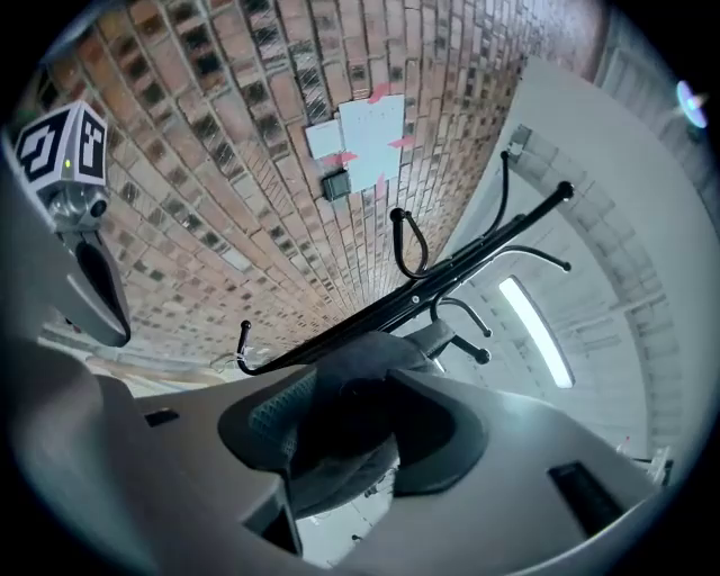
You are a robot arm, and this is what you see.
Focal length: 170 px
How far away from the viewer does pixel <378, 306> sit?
about 25.4cm

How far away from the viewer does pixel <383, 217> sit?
about 75.5cm

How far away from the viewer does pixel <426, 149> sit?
about 52.4cm

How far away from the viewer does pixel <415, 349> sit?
about 13.5cm

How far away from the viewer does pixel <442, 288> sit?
about 24.8cm

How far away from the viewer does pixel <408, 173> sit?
about 59.7cm

